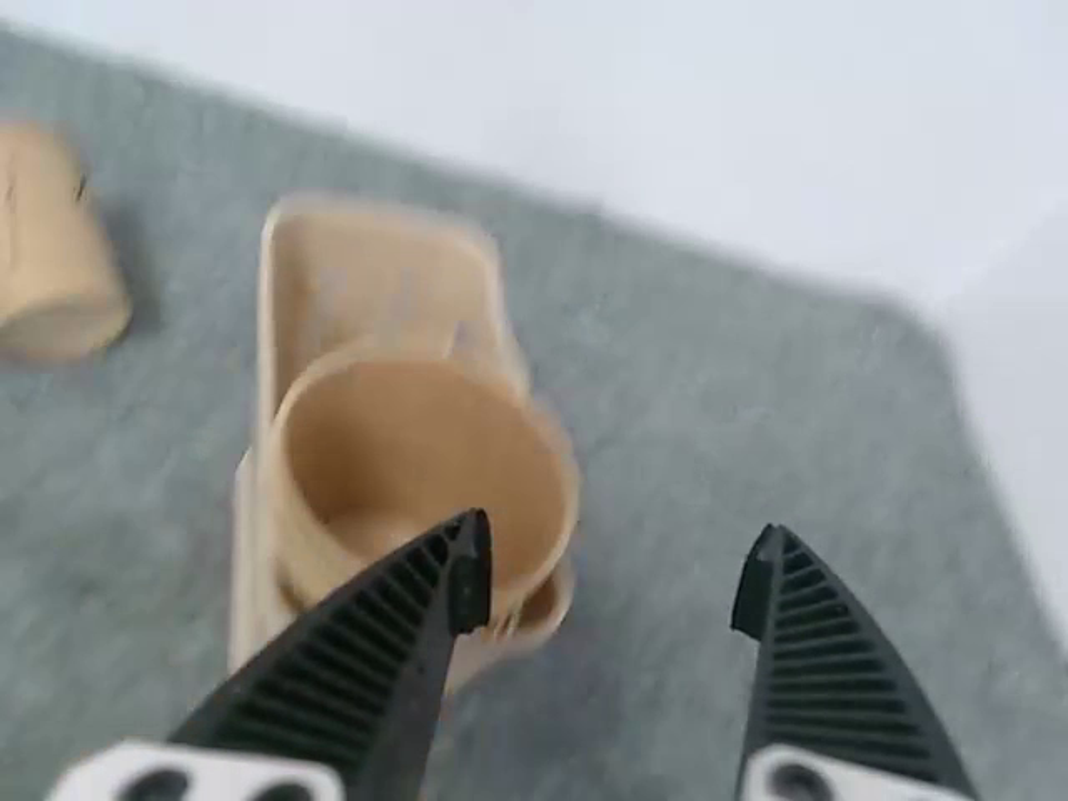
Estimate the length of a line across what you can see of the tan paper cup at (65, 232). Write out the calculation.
Actual span: about 9.5 cm
Edges: (65, 144), (65, 359)
Span in the image = 359 - 144 = 215 px
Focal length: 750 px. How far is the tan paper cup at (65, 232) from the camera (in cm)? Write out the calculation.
Distance from the camera = focal length * actual span / span in the image = 750 * 9.5 / 215 = 33.1 cm
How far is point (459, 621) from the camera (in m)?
0.119
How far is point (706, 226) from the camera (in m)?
0.585
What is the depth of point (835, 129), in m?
0.526
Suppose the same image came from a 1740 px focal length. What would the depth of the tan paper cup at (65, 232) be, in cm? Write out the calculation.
Distance from the camera = focal length * actual span / span in the image = 1740 * 9.5 / 215 = 76.9 cm
